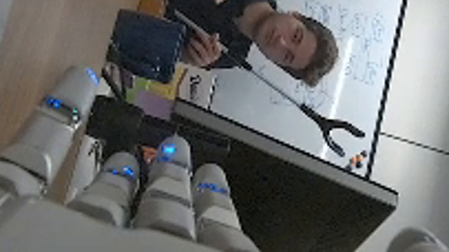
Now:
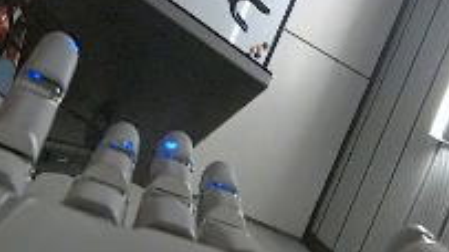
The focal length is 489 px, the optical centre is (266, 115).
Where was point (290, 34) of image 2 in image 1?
[387, 136]
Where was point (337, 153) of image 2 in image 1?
out of view
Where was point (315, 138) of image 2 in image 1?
[436, 237]
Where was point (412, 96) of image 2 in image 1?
out of view
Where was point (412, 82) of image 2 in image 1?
out of view
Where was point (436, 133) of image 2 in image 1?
out of view
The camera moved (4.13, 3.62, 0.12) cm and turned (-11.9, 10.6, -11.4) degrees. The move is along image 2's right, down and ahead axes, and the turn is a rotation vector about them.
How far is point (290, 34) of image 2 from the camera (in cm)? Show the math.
Match in image 1: (387, 136)
Lens distortion: small, but non-square pixels can throw off triangulation
Depth ≈ 245.7 cm
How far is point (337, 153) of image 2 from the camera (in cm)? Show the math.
Match in image 1: out of view, so can't triangulate
Depth ≈ 265.0 cm
